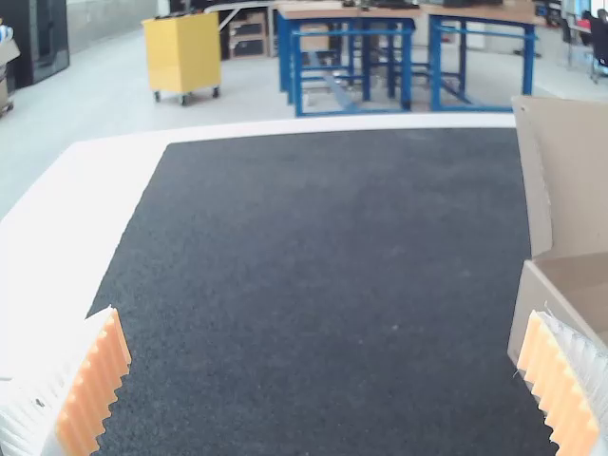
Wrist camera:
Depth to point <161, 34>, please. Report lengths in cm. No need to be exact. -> 444 cm
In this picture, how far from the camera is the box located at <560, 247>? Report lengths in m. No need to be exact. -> 0.36 m
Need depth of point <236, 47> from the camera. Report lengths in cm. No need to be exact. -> 712 cm
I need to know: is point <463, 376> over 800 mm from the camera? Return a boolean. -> False
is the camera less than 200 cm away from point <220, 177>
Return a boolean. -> True
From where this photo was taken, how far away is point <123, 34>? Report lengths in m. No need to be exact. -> 8.01 m
